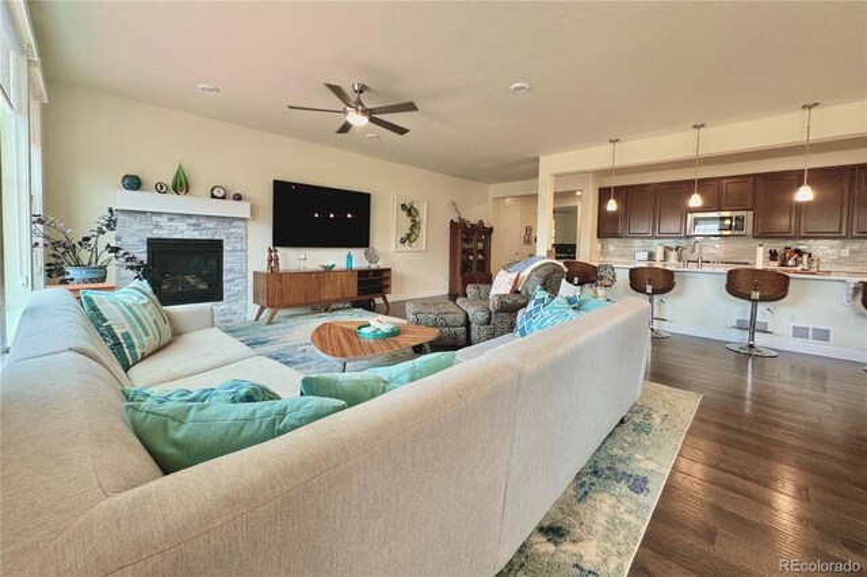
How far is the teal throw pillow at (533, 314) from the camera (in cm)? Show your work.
Edge pixels: (547, 290), (515, 337)
Actual size ≈ 38.3 cm
Size in pixels = √((547 - 515)² + (337 - 290)²) = 57 px
Focal length ≈ 380 px
Depth = focal length × actual size / size in pixels = 380 × 38.3 / 57 = 255.3 cm
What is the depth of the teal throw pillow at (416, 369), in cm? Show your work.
Edge pixels: (367, 373), (454, 352)
Actual size ≈ 27.7 cm
Size in pixels = √((454 - 367)² + (373 - 352)²) = 89 px
Depth = focal length × actual size / size in pixels = 380 × 27.7 / 89 = 118.3 cm
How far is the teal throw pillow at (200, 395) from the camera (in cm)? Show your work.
Edge pixels: (123, 392), (275, 392)
Actual size ≈ 37.1 cm
Size in pixels = 275 - 123 = 152 px
Depth = focal length × actual size / size in pixels = 380 × 37.1 / 152 = 92.8 cm
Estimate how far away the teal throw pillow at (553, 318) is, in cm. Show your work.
Edge pixels: (518, 325), (577, 303)
Actual size ≈ 37.4 cm
Size in pixels = √((577 - 518)² + (325 - 303)²) = 63 px
Depth = focal length × actual size / size in pixels = 380 × 37.4 / 63 = 225.6 cm
